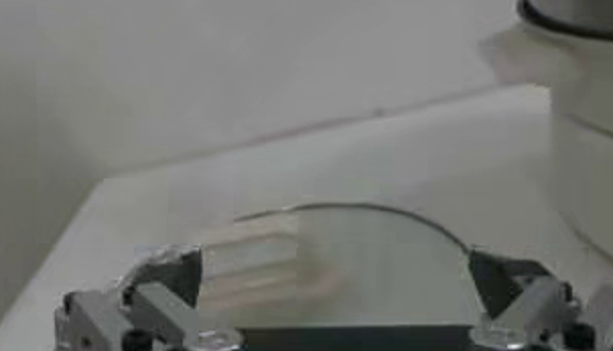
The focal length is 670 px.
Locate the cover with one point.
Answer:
(317, 246)

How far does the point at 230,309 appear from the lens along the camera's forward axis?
0.42 m

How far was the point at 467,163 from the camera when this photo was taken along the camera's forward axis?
57.3cm

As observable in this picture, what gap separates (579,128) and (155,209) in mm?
398

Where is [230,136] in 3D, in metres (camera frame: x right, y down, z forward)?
(-0.085, -0.044, 0.738)

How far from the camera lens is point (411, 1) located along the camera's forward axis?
0.68 m

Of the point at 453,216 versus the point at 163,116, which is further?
the point at 163,116

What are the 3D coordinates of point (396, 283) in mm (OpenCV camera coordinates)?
(58, 68, 442)

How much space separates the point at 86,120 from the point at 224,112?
0.15 metres

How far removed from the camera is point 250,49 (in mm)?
697

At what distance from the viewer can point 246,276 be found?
42.5 centimetres

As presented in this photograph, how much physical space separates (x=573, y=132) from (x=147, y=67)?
46.4cm

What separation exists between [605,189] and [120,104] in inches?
20.26

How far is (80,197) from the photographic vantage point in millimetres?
768

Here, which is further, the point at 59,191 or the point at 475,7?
the point at 59,191

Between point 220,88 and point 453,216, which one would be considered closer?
point 453,216

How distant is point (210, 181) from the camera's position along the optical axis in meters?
0.67

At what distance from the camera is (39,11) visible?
0.68m
